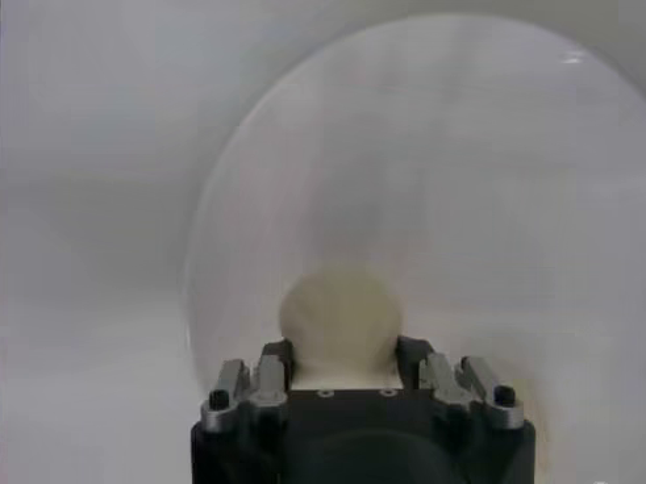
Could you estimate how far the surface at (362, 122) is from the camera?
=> 24.5 cm
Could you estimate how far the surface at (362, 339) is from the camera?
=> 22.2 cm
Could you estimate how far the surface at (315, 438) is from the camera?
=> 13.4 cm
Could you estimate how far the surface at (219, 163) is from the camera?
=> 23.1 cm
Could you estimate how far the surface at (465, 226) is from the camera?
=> 26.1 cm
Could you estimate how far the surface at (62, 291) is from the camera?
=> 24.8 cm
